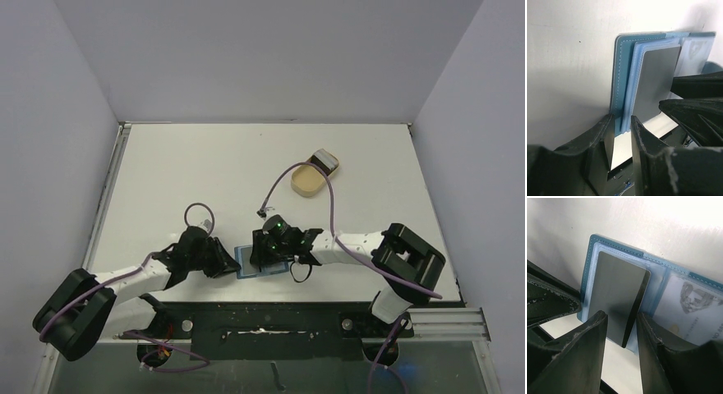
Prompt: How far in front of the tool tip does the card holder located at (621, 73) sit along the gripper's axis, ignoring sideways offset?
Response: Roughly 18 mm.

